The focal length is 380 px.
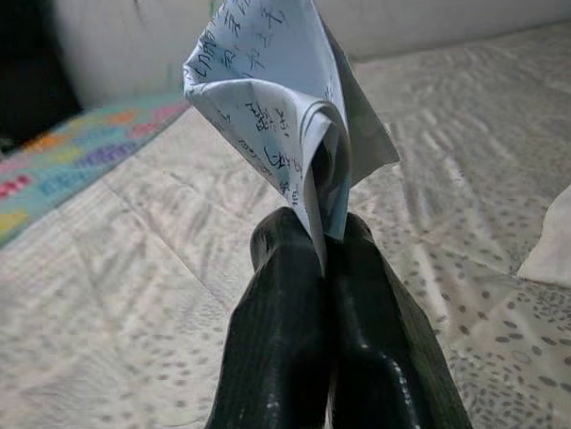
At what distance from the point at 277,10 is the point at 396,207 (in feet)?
1.189

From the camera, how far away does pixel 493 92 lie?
0.727 meters

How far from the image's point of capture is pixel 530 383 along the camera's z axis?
23.6 cm

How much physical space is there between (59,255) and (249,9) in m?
0.521

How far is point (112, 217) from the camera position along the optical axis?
59.3 centimetres

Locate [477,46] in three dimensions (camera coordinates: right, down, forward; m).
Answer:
(0.546, -0.478, 1.074)

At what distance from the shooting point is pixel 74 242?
543 millimetres

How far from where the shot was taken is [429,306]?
0.996 feet

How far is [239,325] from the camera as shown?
0.210 feet

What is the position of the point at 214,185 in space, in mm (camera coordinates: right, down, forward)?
(-114, -47, 608)

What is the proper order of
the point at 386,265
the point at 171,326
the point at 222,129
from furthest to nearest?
the point at 171,326
the point at 222,129
the point at 386,265

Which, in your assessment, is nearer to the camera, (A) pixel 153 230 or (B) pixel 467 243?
(B) pixel 467 243

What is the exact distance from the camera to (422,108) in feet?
2.385

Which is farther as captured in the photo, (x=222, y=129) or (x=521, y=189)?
(x=521, y=189)

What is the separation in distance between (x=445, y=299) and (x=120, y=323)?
0.295 m

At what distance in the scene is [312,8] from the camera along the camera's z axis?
0.335 ft

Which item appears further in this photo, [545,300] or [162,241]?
[162,241]

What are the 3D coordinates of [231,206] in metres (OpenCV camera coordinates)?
(-0.075, -0.010, 0.528)

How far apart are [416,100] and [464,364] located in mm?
641

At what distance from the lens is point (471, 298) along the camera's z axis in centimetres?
30.3

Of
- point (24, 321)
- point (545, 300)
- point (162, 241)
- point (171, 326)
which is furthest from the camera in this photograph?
point (162, 241)

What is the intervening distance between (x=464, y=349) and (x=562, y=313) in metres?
0.078

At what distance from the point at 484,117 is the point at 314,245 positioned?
671 mm
